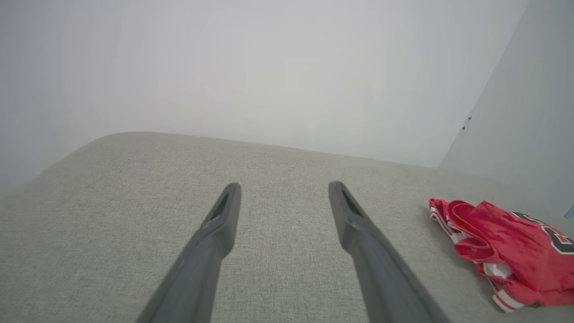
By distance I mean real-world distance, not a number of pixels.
dist pixel [434, 75] to pixel [472, 158]? Answer: 32.9cm
Compute the depth of pixel [488, 155] in camera coordinates. Answer: 69.9cm
Is pixel [105, 205] more remote from the camera than pixel [315, 128]? Yes or no? Answer: no
If I'm looking through this camera, how far away is pixel [434, 75]? Answer: 66.3cm
